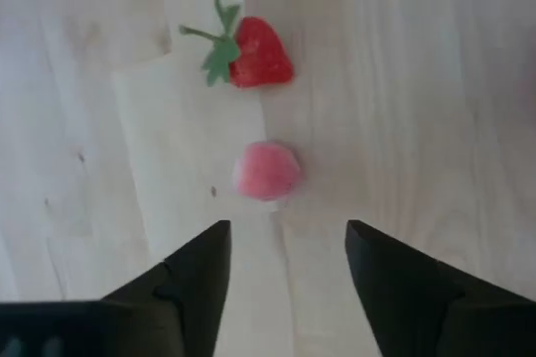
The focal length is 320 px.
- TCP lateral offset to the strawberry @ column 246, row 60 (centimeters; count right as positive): -1.7
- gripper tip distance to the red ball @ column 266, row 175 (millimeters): 49
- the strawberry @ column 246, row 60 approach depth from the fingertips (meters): 0.056
